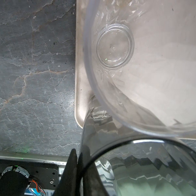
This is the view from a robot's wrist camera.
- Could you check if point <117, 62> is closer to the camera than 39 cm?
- Yes
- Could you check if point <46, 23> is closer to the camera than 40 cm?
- Yes
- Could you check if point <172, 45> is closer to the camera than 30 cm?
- Yes
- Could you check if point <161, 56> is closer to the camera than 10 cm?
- No
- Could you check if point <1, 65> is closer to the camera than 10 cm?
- No
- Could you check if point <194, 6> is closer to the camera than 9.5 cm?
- No
